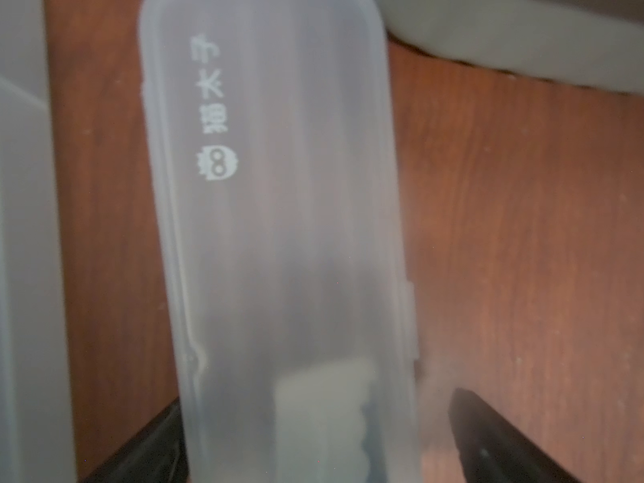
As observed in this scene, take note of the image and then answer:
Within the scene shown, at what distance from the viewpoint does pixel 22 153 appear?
0.085 metres

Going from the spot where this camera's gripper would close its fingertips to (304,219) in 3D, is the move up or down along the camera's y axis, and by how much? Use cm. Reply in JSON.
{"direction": "up", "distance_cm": 6.0}

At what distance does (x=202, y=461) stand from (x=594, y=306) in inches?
6.63

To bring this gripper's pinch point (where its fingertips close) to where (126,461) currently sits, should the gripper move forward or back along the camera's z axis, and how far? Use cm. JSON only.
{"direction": "back", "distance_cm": 3.1}

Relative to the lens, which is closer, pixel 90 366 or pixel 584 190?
pixel 90 366

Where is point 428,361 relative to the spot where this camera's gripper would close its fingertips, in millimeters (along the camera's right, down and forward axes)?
(42, -6, 16)

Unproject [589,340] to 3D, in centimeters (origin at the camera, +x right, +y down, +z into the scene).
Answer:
(12.2, 4.2, 11.8)

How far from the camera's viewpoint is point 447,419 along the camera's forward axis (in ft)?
0.366

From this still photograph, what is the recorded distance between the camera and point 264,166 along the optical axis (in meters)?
0.097

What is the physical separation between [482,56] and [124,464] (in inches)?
6.36

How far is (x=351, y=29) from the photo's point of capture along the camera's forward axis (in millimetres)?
101

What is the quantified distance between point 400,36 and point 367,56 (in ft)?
0.049

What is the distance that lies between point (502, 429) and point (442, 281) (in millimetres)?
51

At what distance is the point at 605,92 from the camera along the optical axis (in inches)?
4.65

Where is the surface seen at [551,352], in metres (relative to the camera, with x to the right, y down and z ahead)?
(0.102, 0.046, 0.117)

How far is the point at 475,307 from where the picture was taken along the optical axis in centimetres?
11.3

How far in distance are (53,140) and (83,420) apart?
0.090 m

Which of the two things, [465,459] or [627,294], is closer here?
[465,459]

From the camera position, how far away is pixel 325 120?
101 mm

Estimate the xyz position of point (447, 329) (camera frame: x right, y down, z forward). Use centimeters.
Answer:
(5.3, 3.5, 11.1)

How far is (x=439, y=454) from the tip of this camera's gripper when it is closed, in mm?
59

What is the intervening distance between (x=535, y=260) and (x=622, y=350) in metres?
0.061

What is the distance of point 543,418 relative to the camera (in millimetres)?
116

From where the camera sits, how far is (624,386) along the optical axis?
12.1 cm
